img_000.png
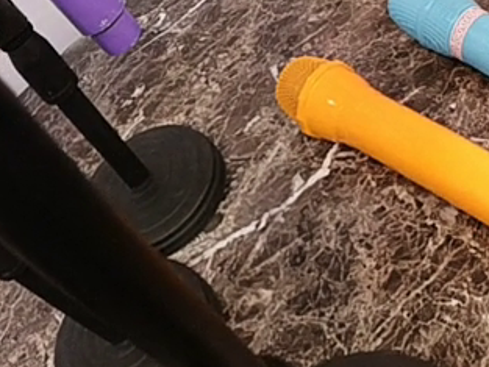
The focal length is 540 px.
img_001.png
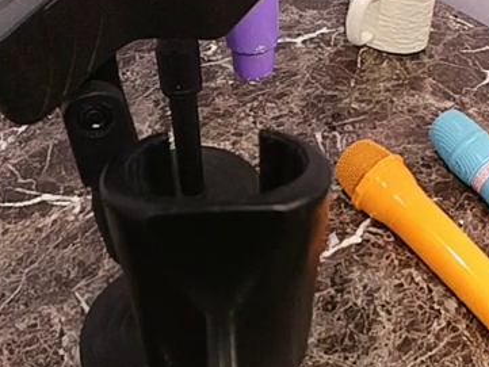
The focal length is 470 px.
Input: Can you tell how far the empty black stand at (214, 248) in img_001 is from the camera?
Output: 6.7 centimetres.
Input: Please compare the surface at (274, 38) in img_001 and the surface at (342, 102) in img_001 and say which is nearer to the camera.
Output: The surface at (274, 38) in img_001.
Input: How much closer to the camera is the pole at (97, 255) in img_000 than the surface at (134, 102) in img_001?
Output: 37.9 centimetres.
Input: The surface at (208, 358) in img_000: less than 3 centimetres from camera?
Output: No.
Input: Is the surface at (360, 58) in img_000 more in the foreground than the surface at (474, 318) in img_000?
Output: No.
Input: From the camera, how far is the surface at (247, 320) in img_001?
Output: 7.2 centimetres.
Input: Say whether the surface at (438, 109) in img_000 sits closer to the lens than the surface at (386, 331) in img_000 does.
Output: No.
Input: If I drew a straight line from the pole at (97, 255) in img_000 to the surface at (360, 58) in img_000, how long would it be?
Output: 34.4 centimetres.
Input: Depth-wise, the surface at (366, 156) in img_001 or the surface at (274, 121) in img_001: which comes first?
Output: The surface at (366, 156) in img_001.
